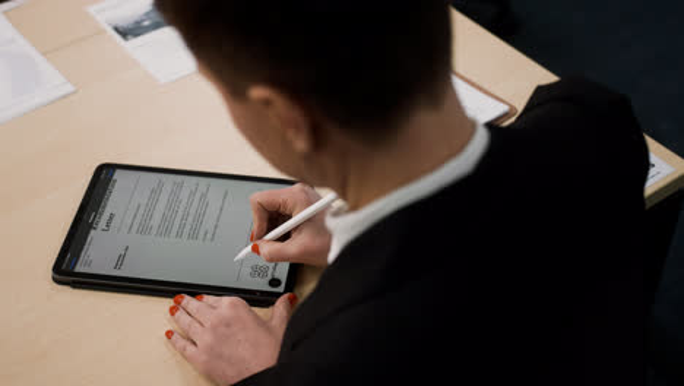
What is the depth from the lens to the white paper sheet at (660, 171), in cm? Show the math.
Edges: (650, 152), (650, 185)
Physical size across the line of sight ~ 5.1 cm
Apparent size = 185 - 152 = 33 px
Focal length ~ 570 px
Distance from the camera = focal length * physical size / apparent size = 570 * 5.1 / 33 = 88.1 cm
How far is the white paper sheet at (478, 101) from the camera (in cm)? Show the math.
Edges: (452, 77), (511, 110)
Physical size across the line of sight ~ 11.6 cm
Apparent size = sqrt((511 - 452)**2 + (110 - 77)**2) = 68 px
Distance from the camera = focal length * physical size / apparent size = 570 * 11.6 / 68 = 97.2 cm
